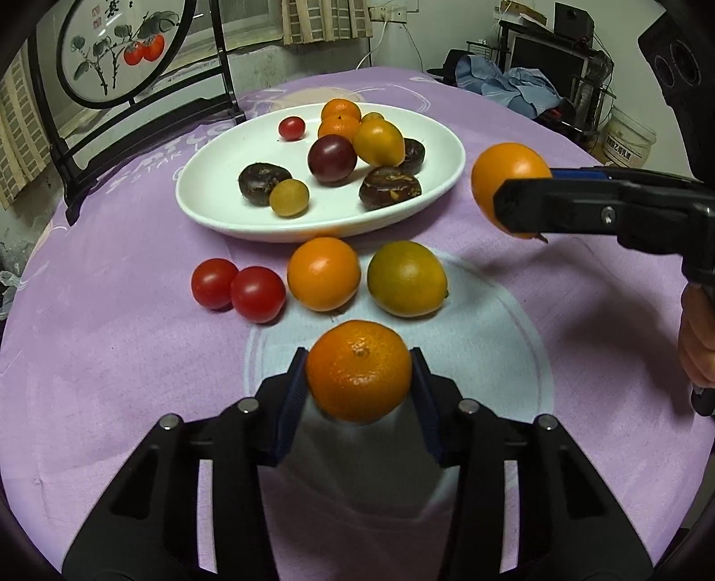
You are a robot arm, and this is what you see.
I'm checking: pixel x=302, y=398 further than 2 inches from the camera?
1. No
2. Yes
2
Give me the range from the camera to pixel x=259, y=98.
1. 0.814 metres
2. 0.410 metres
2
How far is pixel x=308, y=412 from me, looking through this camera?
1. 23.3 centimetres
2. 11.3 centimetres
2
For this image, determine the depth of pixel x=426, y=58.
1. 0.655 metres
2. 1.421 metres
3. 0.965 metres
3
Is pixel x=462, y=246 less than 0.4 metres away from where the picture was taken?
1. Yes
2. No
1
